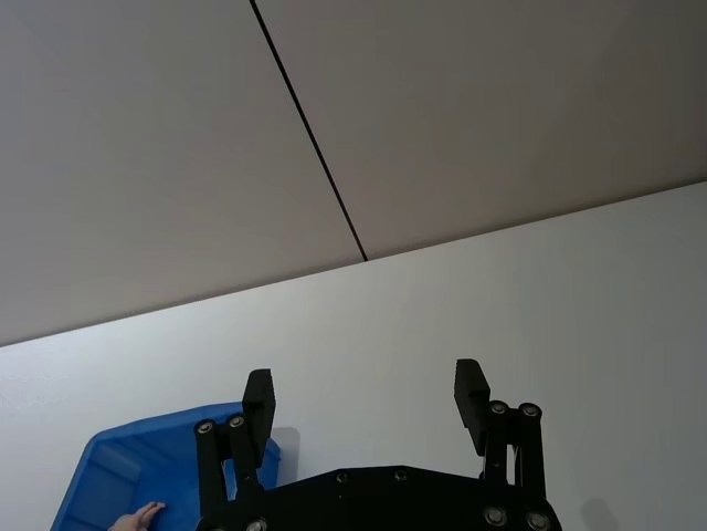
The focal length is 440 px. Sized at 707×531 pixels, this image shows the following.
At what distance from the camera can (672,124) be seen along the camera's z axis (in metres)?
0.433

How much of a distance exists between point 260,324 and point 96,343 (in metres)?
0.288

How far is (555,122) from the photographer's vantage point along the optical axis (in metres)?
0.437

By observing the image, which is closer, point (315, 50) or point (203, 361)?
point (315, 50)

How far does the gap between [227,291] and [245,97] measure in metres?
0.296

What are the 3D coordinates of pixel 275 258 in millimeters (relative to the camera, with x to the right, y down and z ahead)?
(-101, -10, 585)

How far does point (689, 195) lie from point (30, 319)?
0.930 metres

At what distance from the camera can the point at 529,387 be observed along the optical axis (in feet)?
1.266

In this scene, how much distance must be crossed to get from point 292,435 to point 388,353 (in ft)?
0.420

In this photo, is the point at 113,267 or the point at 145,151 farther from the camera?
the point at 113,267

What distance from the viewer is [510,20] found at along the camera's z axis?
376 mm

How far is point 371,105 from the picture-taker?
435 millimetres

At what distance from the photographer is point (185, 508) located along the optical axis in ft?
1.352

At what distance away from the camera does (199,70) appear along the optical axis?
41.8 cm

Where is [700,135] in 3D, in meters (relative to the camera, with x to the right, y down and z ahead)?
(0.357, -0.133, 0.440)

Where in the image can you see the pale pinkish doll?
(143, 513)

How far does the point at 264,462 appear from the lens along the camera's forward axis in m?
0.391

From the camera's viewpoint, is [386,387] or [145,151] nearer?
[386,387]
